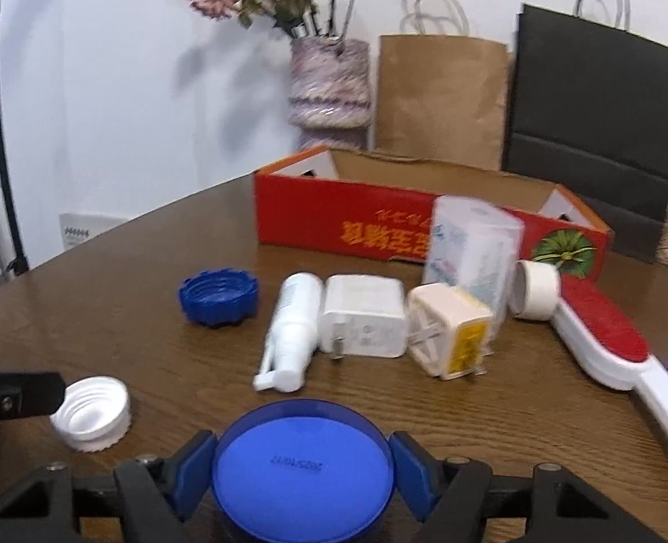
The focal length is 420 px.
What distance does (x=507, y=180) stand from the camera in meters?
0.525

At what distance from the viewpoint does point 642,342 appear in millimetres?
228

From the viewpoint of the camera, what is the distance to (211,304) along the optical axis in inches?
10.09

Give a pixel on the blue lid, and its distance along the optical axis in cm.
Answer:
(300, 467), 12.2 cm

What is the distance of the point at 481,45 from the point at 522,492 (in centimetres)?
63.4

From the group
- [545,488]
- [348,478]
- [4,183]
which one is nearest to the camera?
[545,488]

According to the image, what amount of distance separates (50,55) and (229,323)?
1189 millimetres

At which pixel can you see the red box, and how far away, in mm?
[331,220], 379 mm

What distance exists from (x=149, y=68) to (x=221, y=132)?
256mm

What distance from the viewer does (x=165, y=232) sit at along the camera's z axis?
44.4 cm

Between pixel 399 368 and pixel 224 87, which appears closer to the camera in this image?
pixel 399 368

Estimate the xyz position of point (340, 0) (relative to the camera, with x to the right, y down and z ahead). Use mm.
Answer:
(20, -487, 637)

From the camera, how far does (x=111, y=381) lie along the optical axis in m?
0.185

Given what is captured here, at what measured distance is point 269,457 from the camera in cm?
12.4

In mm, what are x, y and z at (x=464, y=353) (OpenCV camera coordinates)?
(73, 44, 224)

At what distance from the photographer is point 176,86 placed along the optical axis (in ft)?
2.686

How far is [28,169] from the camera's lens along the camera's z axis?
1.106 meters

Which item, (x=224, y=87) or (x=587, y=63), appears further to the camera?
(x=224, y=87)

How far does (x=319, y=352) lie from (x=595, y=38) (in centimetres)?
56.7
